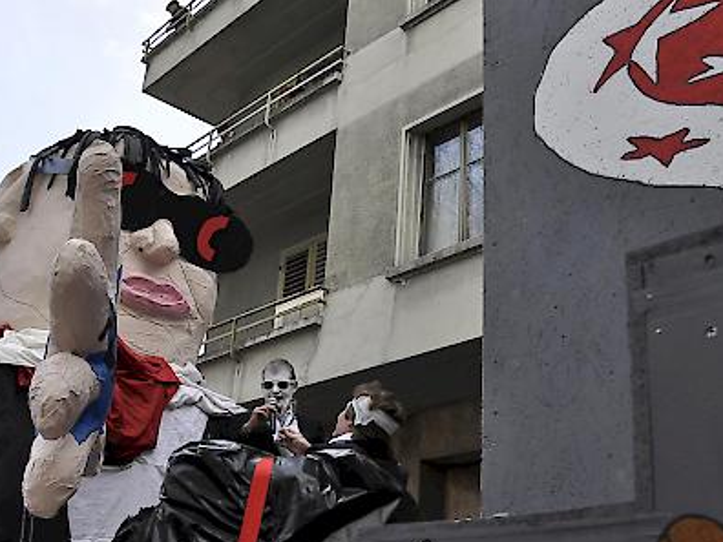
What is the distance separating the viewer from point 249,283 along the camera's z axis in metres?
12.4

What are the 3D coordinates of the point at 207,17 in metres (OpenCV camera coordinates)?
(-1.96, -3.22, 13.20)

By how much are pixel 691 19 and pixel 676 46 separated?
0.08 meters

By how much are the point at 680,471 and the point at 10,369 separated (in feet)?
13.0

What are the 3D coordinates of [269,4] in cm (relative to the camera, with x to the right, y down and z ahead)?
(-108, -312, 1218)

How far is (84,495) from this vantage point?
4.79 meters

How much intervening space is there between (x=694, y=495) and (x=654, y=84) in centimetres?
125

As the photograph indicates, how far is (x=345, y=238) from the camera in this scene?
9.55 meters

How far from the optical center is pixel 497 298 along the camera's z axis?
2.87 m

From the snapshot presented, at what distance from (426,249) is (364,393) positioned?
5.53 meters

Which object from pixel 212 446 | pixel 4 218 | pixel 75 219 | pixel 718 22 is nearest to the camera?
pixel 718 22

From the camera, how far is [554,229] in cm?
274

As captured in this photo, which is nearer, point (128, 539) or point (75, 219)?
point (128, 539)

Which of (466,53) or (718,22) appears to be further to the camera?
(466,53)

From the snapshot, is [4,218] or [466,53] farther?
[466,53]

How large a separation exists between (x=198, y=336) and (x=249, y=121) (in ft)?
22.6

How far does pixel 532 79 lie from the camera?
9.66 feet

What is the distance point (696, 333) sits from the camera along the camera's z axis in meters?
1.73

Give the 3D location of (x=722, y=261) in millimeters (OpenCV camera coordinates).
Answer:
(600, -15, 1731)

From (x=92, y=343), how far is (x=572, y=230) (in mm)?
1785

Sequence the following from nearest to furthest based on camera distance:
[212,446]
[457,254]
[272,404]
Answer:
[212,446] < [272,404] < [457,254]

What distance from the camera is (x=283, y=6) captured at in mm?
12155

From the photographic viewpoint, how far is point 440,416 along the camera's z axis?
348 inches
